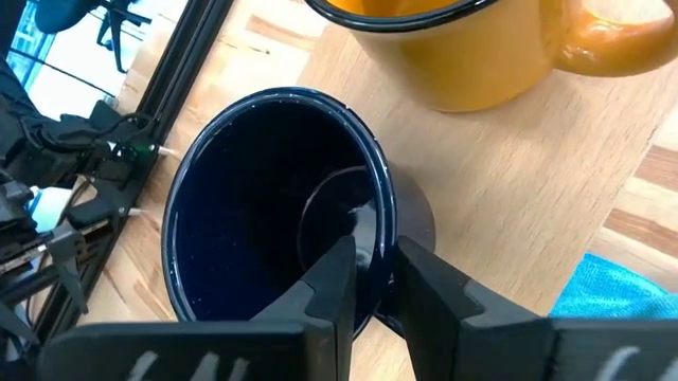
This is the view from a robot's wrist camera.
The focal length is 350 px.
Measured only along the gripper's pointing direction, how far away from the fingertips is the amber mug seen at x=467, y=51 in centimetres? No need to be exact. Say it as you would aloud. three centimetres
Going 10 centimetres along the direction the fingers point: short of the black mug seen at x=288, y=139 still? no
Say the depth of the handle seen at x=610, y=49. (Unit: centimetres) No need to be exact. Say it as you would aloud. thirteen centimetres
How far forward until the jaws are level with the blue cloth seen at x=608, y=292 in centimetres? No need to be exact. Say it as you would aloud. twelve centimetres
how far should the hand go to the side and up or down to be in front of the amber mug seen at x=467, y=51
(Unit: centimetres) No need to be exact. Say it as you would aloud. three centimetres to the right, then six centimetres up
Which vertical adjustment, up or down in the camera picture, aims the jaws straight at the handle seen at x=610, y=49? up
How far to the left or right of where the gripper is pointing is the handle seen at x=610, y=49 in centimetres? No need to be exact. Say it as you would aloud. nine centimetres to the right
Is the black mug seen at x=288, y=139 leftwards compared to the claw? yes
